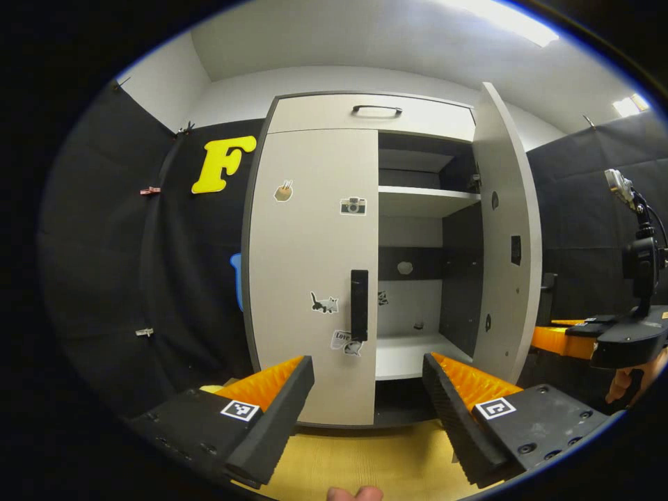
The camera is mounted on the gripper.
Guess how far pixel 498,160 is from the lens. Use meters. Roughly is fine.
0.28
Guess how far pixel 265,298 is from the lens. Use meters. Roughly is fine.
0.41
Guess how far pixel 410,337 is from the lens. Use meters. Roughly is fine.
0.66
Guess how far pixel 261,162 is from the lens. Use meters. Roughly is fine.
0.43
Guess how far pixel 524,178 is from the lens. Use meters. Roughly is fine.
0.22
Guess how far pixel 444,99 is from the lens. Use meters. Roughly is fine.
0.41
